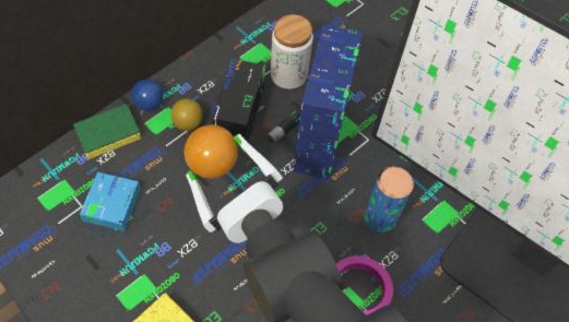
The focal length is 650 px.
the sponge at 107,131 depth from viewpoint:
111.9cm
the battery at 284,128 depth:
114.8cm
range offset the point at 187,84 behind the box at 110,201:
16.0cm
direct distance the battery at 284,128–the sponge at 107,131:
31.0cm
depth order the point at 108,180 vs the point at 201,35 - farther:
the point at 201,35
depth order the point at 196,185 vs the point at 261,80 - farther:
the point at 261,80
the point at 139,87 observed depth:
113.4cm
